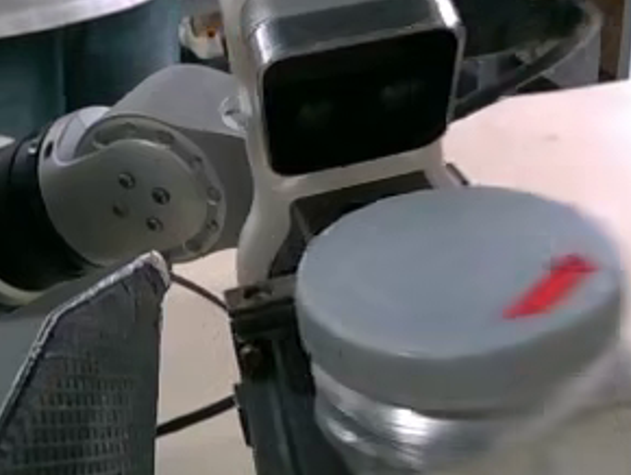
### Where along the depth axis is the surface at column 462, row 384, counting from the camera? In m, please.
It's about 0.096 m away.

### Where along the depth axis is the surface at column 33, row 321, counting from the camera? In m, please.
It's about 0.080 m away.

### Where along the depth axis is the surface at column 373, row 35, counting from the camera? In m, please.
It's about 0.152 m away.

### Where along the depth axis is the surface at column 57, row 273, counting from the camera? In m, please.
It's about 0.325 m away.

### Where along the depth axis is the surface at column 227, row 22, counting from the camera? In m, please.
It's about 0.167 m away.

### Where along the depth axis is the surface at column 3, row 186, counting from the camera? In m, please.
It's about 0.312 m away.

